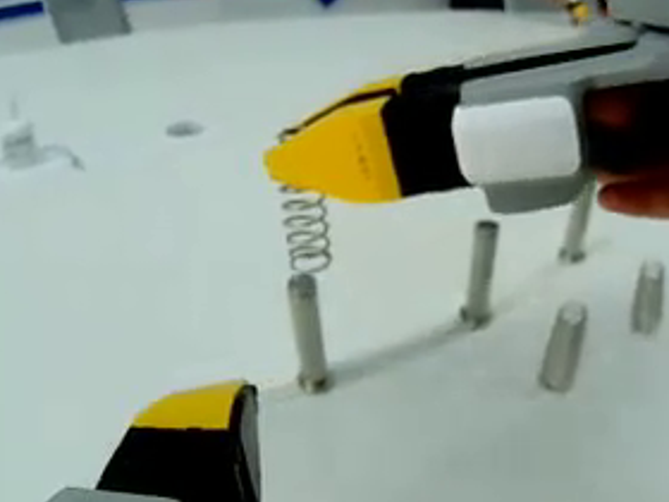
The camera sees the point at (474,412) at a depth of 209 millimeters.
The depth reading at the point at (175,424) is 103 millimeters.
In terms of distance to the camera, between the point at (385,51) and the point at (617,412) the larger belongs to the point at (385,51).
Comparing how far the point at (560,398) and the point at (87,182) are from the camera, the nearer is the point at (560,398).
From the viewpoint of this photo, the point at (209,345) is 250 millimeters away.
